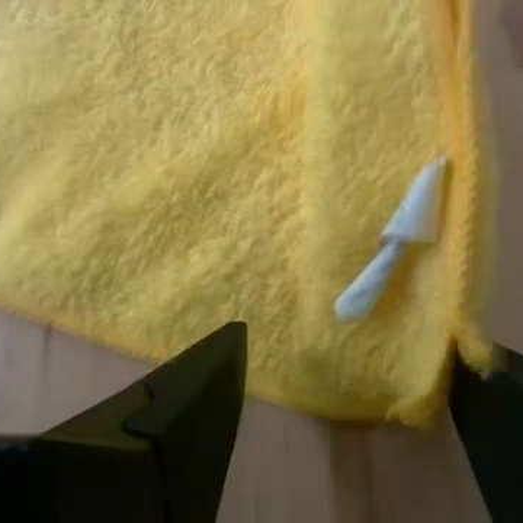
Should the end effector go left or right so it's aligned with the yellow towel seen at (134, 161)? left
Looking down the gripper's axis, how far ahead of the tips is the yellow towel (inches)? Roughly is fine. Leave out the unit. 2
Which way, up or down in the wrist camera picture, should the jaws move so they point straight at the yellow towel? up
